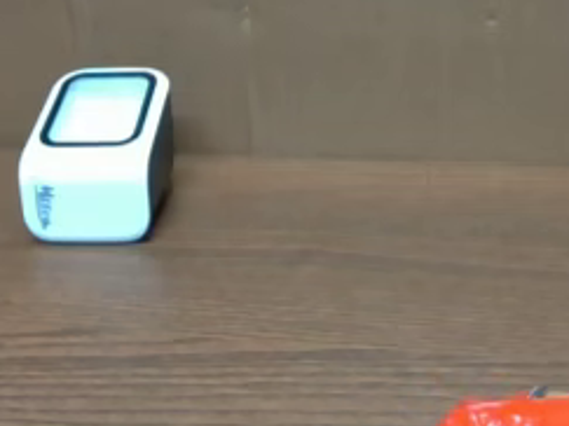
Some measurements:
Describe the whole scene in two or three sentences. A white, boxy device with a dark-rimmed panel on its sloping top stands at the left of a brown wood-grain surface, near a plain brownish backdrop. Part of a shiny red object shows at the bottom right corner. The rest of the surface is empty.
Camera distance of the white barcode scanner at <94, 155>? 20.3 inches.
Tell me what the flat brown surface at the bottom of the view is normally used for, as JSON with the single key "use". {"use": "setting things on, as a tabletop or work surface"}
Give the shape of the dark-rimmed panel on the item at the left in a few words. Roughly square with rounded corners
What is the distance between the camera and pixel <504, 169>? 23.6 inches.
